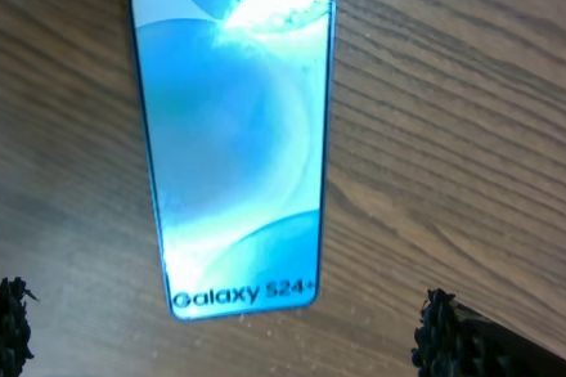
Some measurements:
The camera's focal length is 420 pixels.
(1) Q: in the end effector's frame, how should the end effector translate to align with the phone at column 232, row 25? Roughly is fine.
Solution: right by 0 in, then up by 2 in
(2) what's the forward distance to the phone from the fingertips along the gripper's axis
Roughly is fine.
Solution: 4 in
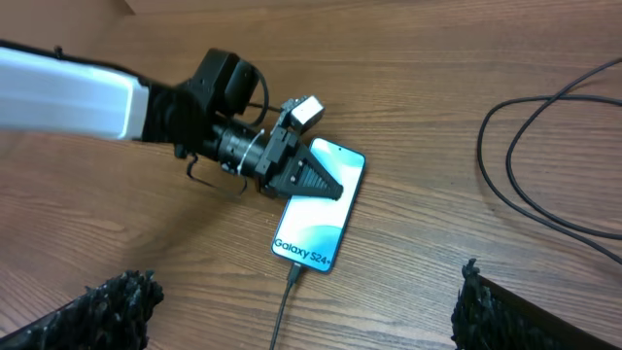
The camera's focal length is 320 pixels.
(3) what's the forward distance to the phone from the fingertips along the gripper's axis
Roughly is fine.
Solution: 10 in
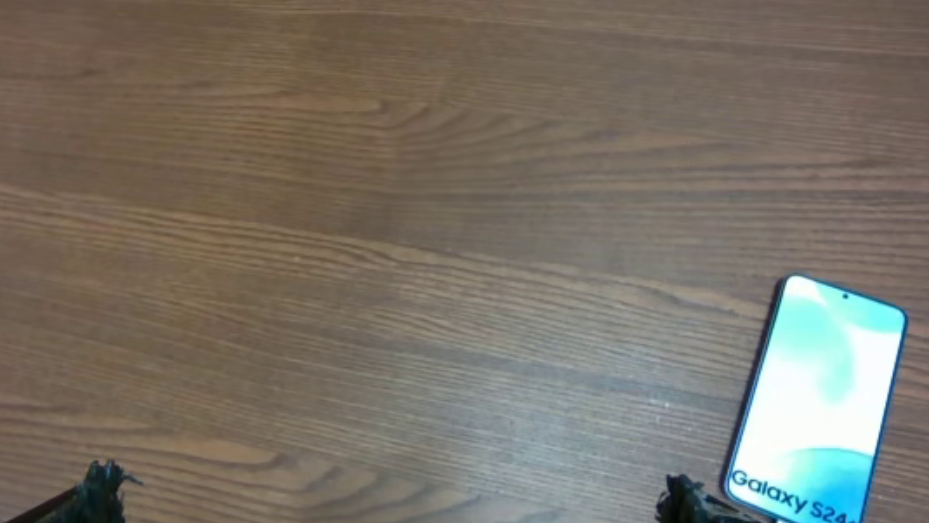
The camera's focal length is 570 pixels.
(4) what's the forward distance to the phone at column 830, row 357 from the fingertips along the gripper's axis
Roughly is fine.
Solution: 9 in
